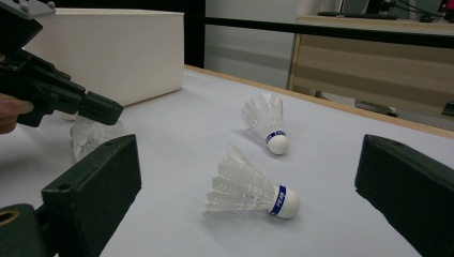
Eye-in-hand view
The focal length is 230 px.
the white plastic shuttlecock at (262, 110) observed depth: 0.306 m
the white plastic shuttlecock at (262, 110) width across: 0.045 m
